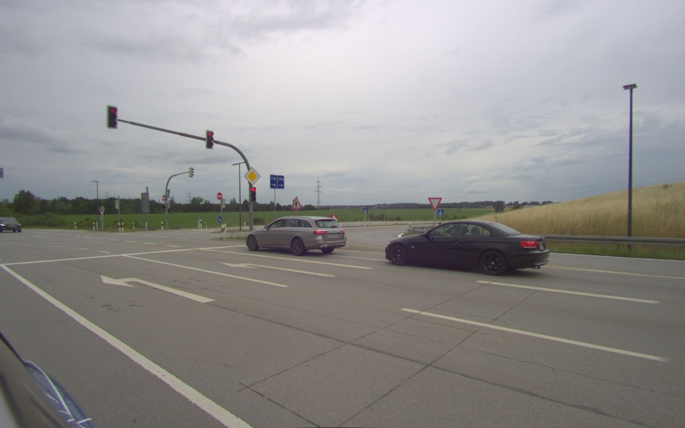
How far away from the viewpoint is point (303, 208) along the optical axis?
28.4 meters

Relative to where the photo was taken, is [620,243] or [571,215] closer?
[620,243]

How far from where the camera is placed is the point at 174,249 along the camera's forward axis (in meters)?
17.3

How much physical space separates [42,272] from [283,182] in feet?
51.7

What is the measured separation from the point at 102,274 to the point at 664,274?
14468mm

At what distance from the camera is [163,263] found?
11.6m

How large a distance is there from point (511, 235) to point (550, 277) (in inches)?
51.5

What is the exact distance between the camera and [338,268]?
1021cm

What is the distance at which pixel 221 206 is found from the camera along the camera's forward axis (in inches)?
1419

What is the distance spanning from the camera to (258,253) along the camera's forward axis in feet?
48.9

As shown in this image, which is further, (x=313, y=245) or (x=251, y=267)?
(x=313, y=245)

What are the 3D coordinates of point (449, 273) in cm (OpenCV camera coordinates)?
(293, 155, 931)

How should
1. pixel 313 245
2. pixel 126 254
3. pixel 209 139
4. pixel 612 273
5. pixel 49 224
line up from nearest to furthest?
pixel 612 273
pixel 313 245
pixel 126 254
pixel 209 139
pixel 49 224

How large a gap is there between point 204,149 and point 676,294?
19870 millimetres

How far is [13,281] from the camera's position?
844cm

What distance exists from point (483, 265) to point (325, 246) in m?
5.74

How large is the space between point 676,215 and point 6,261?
3147 cm

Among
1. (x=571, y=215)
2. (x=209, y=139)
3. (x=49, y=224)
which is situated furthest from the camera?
(x=49, y=224)

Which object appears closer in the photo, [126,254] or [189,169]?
[126,254]

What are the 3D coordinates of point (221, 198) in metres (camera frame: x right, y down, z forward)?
(-11.67, -1.36, 35.81)

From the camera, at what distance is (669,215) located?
1860 centimetres

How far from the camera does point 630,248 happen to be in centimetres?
1424

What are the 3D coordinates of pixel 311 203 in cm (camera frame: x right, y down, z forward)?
(-181, -65, 2567)
